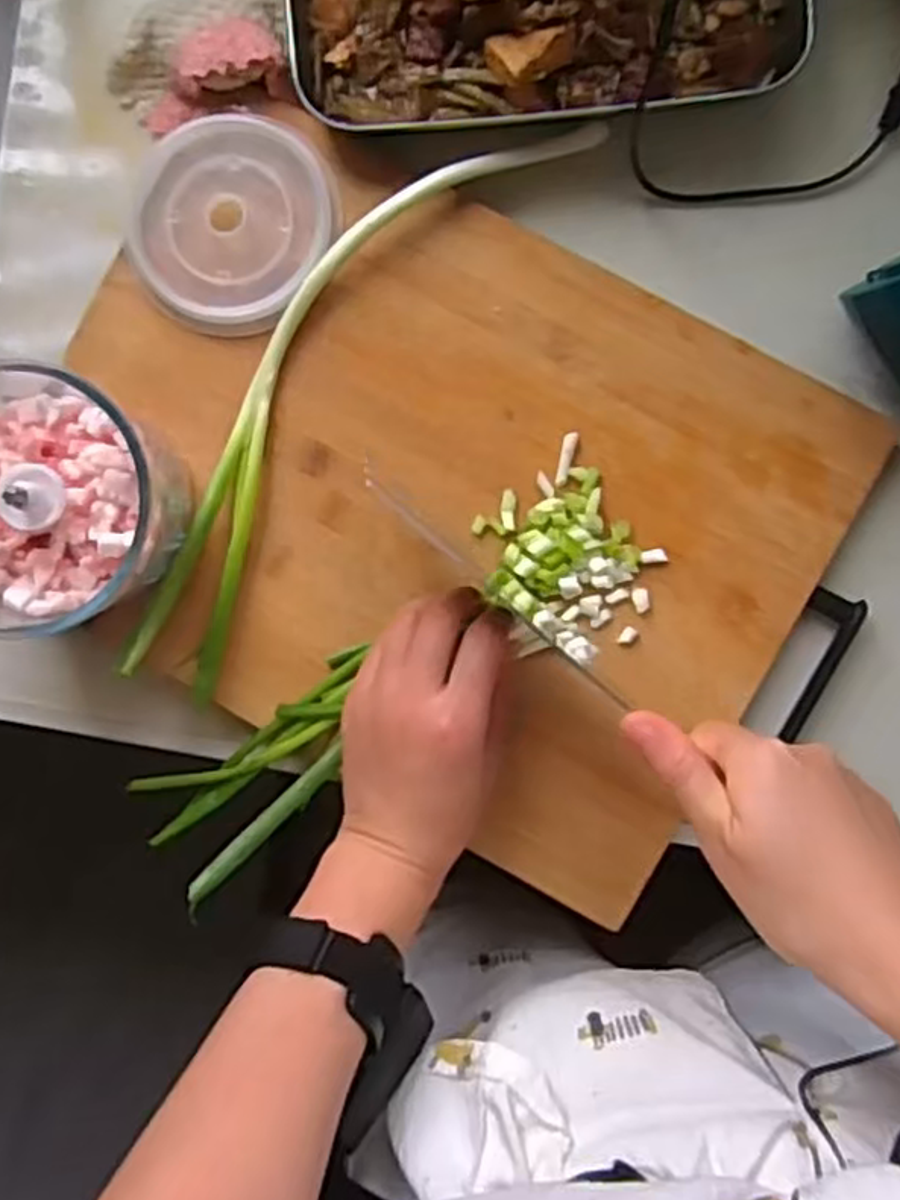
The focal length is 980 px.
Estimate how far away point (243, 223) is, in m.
0.509
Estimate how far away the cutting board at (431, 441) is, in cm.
50.5
